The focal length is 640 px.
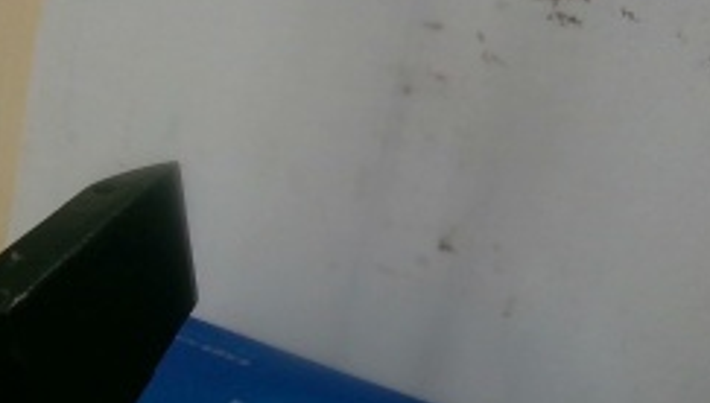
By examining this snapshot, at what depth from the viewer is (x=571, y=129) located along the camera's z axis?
27.4 centimetres

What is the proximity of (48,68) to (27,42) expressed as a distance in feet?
0.129

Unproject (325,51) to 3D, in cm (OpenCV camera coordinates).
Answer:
(-1.3, -7.3, 30.5)

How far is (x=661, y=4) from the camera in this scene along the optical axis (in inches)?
10.06

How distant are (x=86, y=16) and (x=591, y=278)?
0.951ft

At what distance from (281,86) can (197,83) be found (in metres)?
0.047

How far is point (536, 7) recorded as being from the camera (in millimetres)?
272

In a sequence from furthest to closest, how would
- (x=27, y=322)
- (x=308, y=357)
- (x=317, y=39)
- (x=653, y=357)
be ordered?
(x=308, y=357)
(x=317, y=39)
(x=653, y=357)
(x=27, y=322)

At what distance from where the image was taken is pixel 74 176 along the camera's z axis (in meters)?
0.361

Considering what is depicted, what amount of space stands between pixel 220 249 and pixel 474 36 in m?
0.168

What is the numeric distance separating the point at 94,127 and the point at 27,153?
1.87 inches

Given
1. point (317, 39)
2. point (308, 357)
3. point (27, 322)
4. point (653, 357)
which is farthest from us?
point (308, 357)

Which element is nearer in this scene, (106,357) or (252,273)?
(106,357)

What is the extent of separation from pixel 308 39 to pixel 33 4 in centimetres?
17.9

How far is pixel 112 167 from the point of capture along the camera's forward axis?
13.88 inches

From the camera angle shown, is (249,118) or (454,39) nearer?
(454,39)

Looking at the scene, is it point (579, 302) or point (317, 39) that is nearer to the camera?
point (579, 302)

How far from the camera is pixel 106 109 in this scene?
1.145 ft

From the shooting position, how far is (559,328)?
11.34 inches

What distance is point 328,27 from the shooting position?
0.303m

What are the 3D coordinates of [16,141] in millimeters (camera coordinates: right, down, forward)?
(-200, -36, 393)

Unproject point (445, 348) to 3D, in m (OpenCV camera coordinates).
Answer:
(0.044, 0.071, 0.307)

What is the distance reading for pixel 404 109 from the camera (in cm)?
29.7
